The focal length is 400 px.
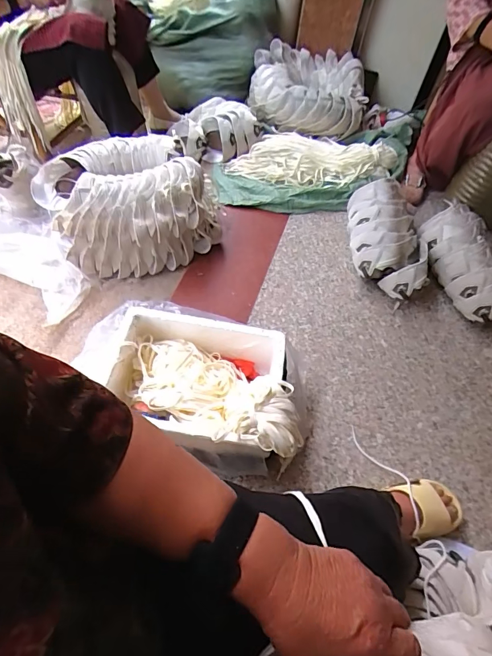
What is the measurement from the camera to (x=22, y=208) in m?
1.34

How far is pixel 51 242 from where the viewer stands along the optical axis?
115.1 centimetres

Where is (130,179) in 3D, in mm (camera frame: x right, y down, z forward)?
(-295, -381, 1036)

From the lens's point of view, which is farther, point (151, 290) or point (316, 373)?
point (151, 290)

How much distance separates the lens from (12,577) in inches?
7.68

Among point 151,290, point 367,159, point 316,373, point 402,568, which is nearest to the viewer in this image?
point 402,568

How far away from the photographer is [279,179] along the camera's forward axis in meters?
1.38

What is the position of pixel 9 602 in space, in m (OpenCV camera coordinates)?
(-0.112, 0.130, 0.191)

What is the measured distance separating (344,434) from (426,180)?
0.93m

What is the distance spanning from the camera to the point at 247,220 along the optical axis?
51.11 inches

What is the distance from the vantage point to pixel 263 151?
4.597ft

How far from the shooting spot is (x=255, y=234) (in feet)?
4.10

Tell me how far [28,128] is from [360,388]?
1.47m

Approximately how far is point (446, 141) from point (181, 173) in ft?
2.52

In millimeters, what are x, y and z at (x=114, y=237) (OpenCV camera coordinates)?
(-348, -239, 1072)

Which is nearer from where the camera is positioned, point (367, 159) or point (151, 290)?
point (151, 290)

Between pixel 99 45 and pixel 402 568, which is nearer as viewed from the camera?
pixel 402 568

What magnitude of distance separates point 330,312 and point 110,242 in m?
0.62

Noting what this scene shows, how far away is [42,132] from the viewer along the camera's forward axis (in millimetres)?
1493

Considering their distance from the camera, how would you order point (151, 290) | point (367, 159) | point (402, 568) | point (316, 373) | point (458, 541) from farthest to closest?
point (367, 159)
point (151, 290)
point (316, 373)
point (458, 541)
point (402, 568)

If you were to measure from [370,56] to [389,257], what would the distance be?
975 millimetres

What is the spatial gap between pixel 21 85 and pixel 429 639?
1.81 metres
